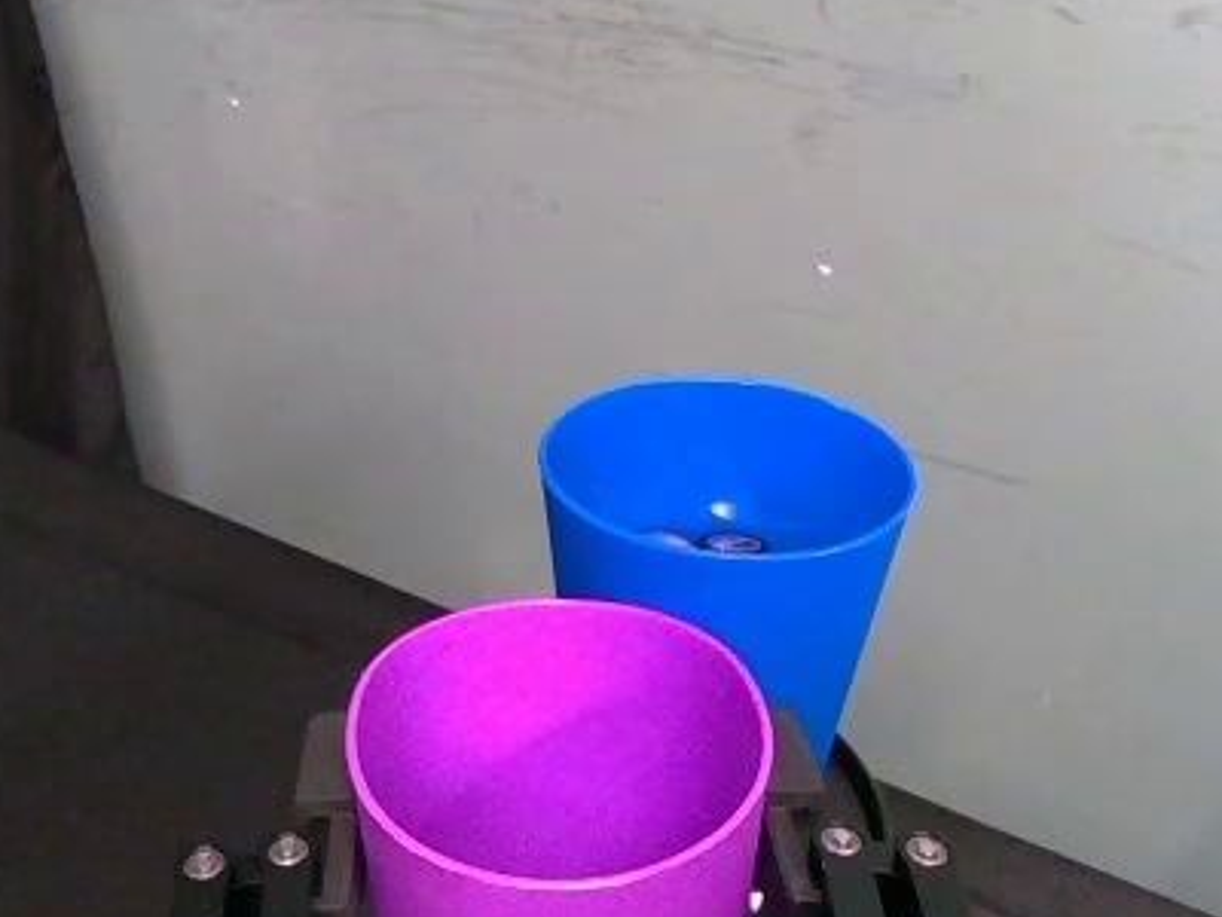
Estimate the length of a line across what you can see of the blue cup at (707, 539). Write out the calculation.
Real size ≈ 5.6 cm
Endpoints: (543, 485), (877, 595)
Size in the image = √((877 - 543)² + (595 - 485)²) = 352 px
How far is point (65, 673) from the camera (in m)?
0.424
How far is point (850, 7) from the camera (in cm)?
53.4
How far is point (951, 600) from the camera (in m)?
0.635
